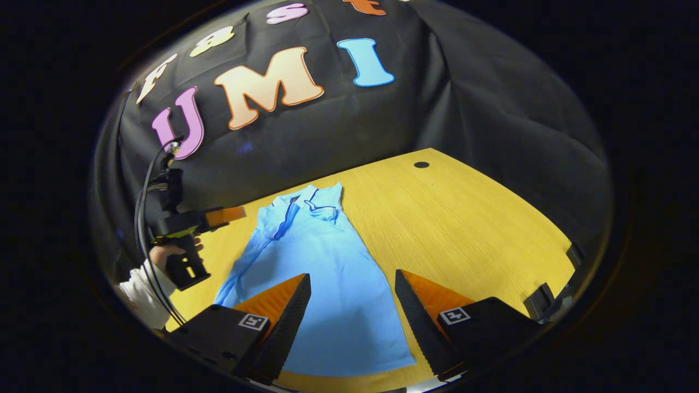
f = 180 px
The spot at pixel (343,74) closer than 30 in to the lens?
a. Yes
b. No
a
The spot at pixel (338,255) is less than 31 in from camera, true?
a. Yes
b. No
a
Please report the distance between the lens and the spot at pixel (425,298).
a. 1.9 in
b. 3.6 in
b
